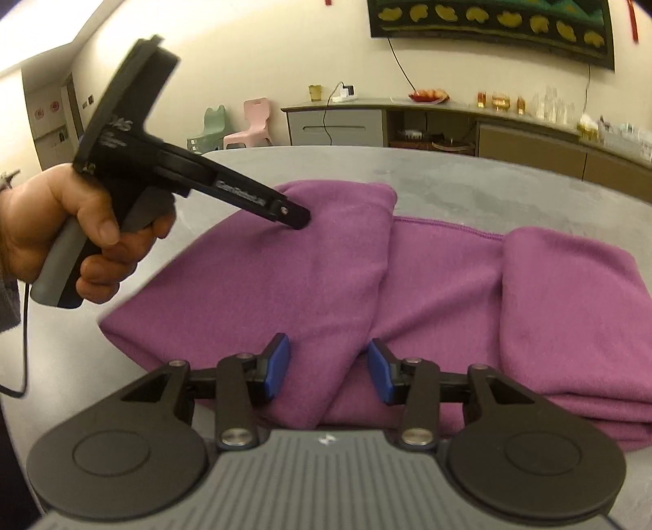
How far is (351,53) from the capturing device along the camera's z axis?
1.604 meters

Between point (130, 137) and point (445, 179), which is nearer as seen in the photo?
point (130, 137)

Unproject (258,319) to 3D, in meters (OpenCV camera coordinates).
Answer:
(-0.032, 0.020, 0.141)

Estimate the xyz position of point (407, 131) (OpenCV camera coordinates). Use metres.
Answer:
(0.474, -0.843, 1.595)

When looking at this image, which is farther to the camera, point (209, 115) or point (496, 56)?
point (209, 115)

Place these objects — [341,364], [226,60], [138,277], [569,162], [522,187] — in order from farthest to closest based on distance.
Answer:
[226,60] → [569,162] → [522,187] → [138,277] → [341,364]

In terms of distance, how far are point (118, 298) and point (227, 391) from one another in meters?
0.237

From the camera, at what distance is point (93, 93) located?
9.527ft

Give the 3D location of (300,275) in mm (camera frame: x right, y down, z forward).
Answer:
(-13, -1, 157)

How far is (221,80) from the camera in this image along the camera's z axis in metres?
2.159

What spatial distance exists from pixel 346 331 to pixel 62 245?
0.610 feet

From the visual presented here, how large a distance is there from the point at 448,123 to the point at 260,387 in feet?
6.157

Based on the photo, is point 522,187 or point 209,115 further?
point 209,115

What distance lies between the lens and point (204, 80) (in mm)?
2219

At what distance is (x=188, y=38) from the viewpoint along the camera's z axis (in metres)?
1.974

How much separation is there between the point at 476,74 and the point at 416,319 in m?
1.863

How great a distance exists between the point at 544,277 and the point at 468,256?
0.059 meters

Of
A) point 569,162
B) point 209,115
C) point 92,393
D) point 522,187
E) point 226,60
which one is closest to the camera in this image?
point 92,393

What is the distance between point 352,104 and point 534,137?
3.240 feet

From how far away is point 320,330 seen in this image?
5.46 inches

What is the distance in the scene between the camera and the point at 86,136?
12.2cm

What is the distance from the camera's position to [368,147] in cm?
53.5

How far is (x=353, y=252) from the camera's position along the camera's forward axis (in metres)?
0.165
